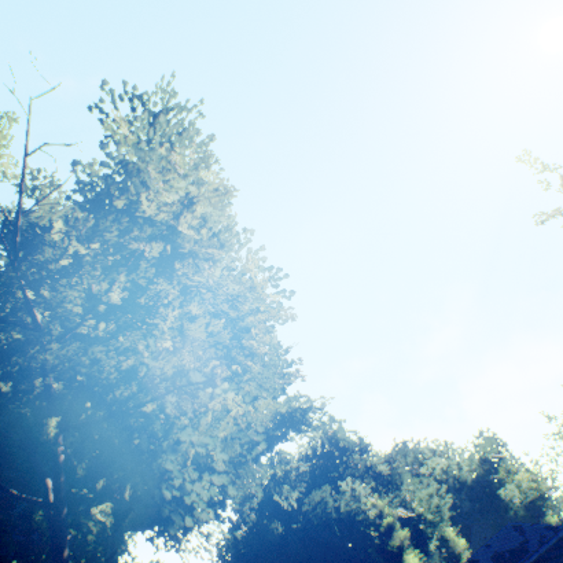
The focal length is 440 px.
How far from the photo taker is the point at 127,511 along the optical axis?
20913mm

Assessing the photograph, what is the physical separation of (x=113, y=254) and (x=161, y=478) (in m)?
11.7

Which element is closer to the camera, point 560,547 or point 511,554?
point 560,547

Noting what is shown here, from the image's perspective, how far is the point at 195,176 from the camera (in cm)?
2952

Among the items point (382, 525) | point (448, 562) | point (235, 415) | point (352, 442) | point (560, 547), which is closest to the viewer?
point (235, 415)

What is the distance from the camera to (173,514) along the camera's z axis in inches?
756

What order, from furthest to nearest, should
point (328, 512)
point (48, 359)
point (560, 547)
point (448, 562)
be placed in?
1. point (448, 562)
2. point (328, 512)
3. point (560, 547)
4. point (48, 359)

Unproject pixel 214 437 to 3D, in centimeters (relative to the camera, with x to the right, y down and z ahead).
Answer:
(-248, 577, 1572)

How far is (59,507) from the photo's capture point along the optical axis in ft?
40.0

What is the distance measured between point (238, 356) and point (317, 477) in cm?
4981

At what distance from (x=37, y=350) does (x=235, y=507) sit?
18075 millimetres

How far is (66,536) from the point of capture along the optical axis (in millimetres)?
12020

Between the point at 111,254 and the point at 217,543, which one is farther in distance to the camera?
the point at 217,543

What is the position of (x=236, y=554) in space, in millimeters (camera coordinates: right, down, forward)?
(-5433, 32631, 50553)

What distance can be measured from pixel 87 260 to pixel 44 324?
2.60 metres

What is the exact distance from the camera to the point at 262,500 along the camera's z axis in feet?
187

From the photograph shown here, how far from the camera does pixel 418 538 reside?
5698cm

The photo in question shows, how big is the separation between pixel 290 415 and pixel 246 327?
47.6ft

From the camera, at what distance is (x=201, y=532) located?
2310 centimetres

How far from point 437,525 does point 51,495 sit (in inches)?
2116

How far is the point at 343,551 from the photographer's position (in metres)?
48.8

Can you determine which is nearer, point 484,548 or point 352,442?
point 484,548

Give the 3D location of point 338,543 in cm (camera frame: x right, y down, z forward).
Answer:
(631, 2980, 4856)
